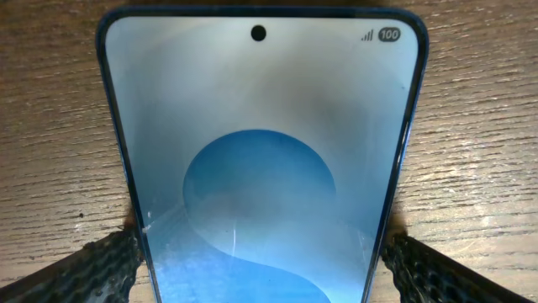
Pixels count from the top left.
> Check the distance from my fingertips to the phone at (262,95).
About 54 millimetres straight-line.
